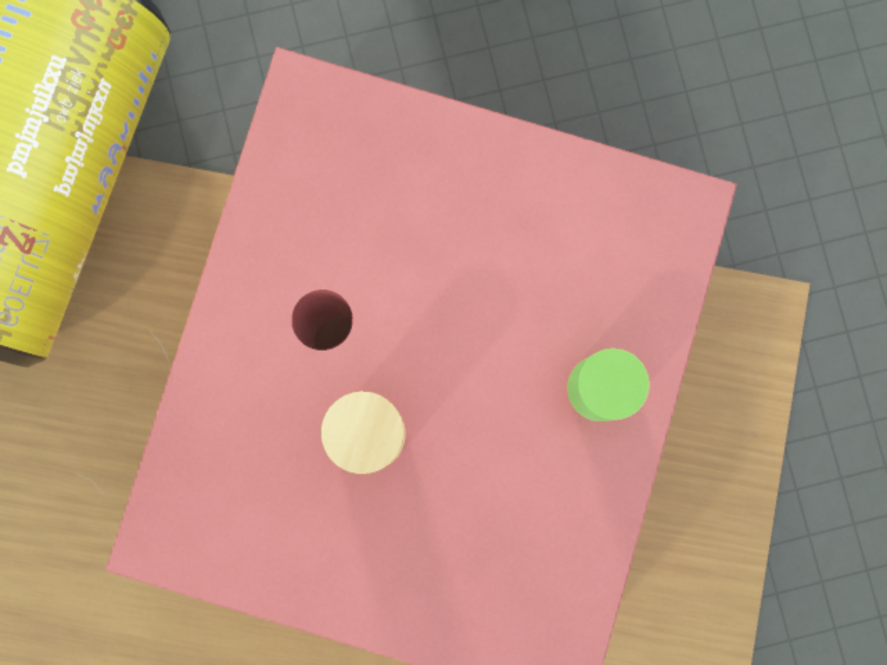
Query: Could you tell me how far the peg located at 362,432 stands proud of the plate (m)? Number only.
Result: 0.035
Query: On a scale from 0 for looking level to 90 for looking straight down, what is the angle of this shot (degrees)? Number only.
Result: 84
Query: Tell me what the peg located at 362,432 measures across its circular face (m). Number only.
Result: 0.021
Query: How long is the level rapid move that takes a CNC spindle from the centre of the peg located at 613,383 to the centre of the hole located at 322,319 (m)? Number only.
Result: 0.081
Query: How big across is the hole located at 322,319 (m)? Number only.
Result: 0.018
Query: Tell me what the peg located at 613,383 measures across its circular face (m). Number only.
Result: 0.019
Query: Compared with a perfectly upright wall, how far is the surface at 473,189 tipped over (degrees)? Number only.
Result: 90
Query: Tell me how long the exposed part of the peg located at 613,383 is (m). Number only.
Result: 0.023
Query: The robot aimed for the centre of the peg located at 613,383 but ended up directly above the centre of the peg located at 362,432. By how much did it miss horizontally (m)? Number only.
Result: 0.067
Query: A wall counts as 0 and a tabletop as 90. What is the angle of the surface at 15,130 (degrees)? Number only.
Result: 67
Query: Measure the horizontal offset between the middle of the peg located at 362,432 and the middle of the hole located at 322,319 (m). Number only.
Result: 0.035
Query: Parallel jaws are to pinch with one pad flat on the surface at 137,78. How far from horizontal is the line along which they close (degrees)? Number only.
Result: 11
